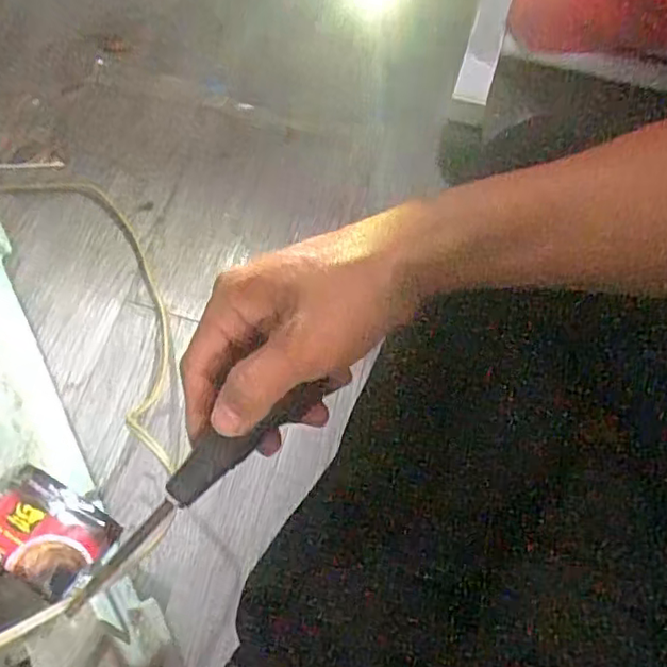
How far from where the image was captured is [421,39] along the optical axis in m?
0.619

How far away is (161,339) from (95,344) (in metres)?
0.050

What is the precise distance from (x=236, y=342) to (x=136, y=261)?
0.829 ft

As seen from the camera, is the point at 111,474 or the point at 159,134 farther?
the point at 159,134

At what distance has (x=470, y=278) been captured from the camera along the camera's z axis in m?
0.332

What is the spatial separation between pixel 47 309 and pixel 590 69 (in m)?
0.467

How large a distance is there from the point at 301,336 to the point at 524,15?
1.174 feet

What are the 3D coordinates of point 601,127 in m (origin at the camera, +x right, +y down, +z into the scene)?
(0.233, -0.179, 0.605)

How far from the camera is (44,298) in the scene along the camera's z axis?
0.520m

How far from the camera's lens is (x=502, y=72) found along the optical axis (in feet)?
1.838

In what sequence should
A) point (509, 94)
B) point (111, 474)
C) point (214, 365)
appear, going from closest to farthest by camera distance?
point (214, 365) → point (111, 474) → point (509, 94)

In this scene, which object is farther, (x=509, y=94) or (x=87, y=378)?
(x=509, y=94)

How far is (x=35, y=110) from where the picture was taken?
60.7cm

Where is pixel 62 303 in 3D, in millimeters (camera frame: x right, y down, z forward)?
(-209, -23, 520)

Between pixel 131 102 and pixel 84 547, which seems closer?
pixel 84 547

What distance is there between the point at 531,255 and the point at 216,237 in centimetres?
29.5

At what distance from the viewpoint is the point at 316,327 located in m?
0.292

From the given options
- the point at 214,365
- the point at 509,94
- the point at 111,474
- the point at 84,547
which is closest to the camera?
the point at 214,365

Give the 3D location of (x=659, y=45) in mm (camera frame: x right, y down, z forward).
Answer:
(249, -220, 534)

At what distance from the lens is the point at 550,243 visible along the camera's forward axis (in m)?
0.331

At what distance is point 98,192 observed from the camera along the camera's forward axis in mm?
557

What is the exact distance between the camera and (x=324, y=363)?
0.965 ft

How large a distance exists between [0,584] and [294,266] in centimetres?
25.9
